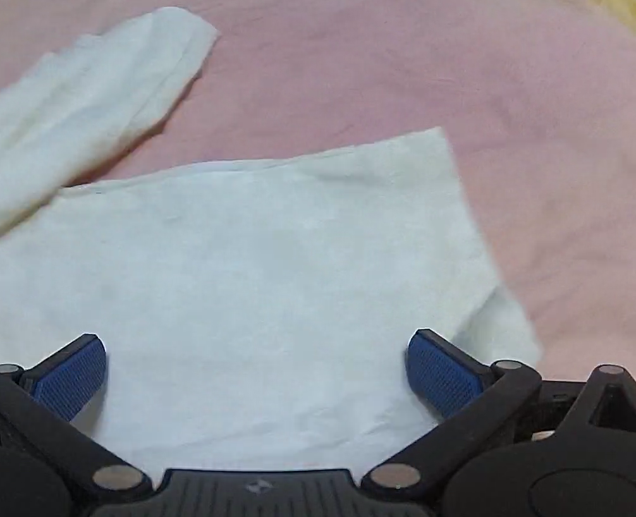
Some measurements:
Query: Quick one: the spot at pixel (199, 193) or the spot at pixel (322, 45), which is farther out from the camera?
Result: The spot at pixel (322, 45)
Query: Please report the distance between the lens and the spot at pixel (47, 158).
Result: 8.4 inches
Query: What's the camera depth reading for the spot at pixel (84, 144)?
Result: 8.8 inches
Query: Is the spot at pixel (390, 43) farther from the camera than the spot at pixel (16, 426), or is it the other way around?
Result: The spot at pixel (390, 43)
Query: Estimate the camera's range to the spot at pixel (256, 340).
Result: 6.5 inches
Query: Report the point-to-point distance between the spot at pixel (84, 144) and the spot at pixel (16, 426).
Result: 7.8 inches
